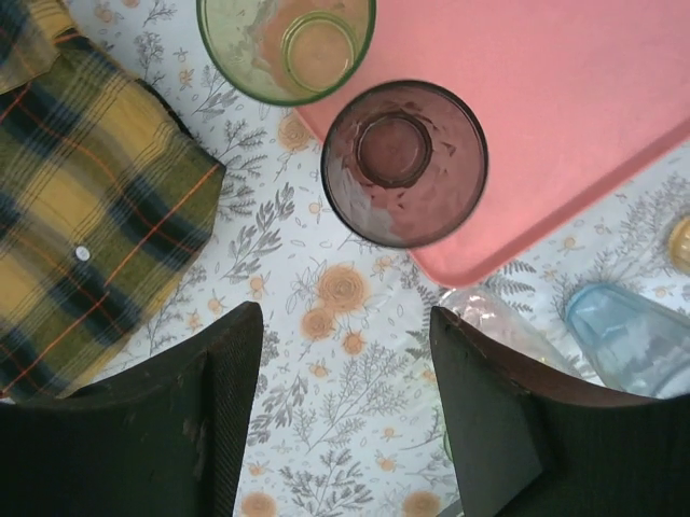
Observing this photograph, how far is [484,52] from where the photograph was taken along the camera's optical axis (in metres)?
0.315

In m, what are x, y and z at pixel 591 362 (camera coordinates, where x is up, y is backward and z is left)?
(-0.081, -0.328, -0.196)

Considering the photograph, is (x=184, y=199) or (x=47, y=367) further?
(x=47, y=367)

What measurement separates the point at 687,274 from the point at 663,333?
13.9 cm

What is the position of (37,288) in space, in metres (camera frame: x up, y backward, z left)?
(-0.026, -0.375, 0.272)

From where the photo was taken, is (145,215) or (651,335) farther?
(145,215)

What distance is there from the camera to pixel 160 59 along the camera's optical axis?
334 mm

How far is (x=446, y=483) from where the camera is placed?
0.447 metres

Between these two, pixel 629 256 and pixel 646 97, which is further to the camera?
pixel 629 256

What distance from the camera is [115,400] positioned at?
64 millimetres

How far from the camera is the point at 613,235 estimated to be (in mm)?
354

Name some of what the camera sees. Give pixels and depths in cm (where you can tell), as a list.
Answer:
- grey glass [404,162]
- green glass [286,43]
- plaid cloth [86,215]: 34.3 cm

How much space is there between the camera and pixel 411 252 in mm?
360

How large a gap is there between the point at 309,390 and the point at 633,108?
1.211 ft

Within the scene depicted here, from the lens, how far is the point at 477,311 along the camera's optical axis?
14.83 inches

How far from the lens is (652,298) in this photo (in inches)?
14.55

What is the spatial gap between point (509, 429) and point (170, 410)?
6.0cm

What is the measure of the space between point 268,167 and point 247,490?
0.356 metres
